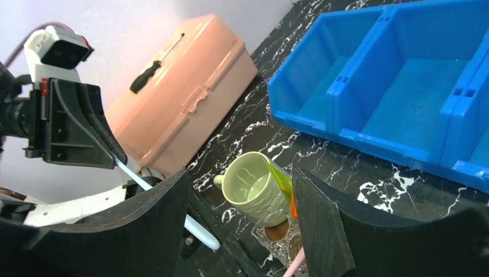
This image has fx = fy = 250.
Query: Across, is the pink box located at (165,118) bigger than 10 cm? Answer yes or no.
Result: yes
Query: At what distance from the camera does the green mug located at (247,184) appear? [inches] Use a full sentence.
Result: In camera coordinates, the green mug located at (247,184) has a depth of 17.9 in.
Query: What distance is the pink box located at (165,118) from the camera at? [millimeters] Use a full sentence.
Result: Seen from the camera, the pink box located at (165,118) lies at a depth of 611 mm.
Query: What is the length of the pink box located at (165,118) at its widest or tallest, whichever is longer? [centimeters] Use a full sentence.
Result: The maximum extent of the pink box located at (165,118) is roughly 40.2 cm.
